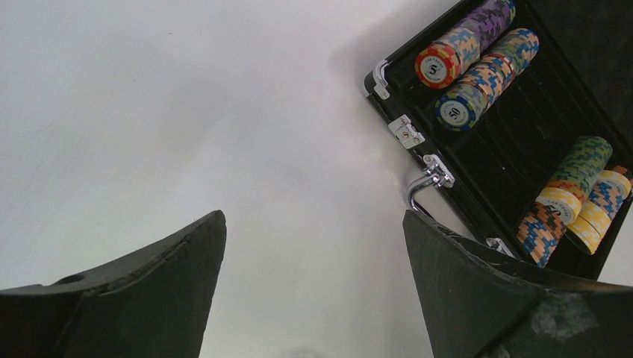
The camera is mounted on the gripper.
Please work out how wide the yellow token at column 554, row 198 is. Roughly is fine. Reply in plain English. 2 cm or so.
How far is the case at column 491, row 164 away from the yellow token at column 554, row 198? Roughly is fine. Reply in plain English. Straight line: 7 cm.
